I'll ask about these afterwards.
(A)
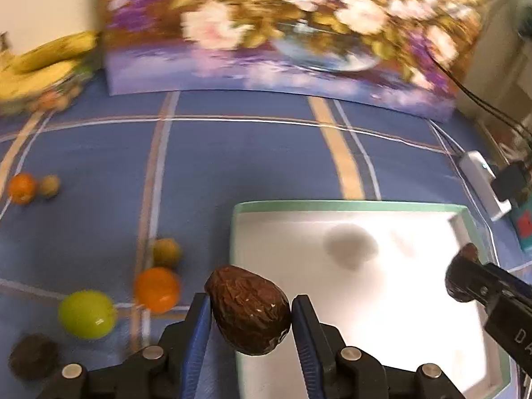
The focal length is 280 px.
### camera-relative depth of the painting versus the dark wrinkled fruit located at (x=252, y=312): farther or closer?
Farther.

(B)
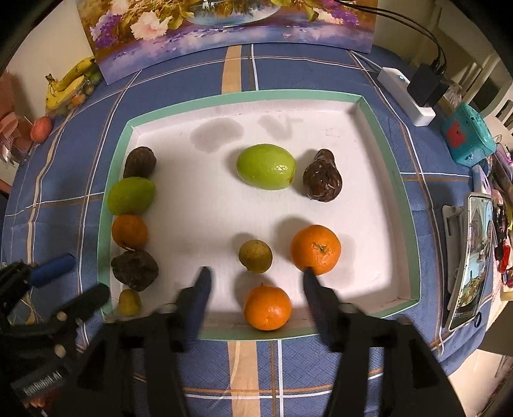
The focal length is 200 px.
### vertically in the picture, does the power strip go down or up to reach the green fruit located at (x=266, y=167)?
Down.

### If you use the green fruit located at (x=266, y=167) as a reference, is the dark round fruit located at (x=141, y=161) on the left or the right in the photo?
Left.

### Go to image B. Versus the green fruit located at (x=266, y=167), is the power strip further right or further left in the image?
Right.

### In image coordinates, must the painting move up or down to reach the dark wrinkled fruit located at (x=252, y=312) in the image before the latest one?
Down.

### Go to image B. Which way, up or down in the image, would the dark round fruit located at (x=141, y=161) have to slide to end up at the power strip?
Up.

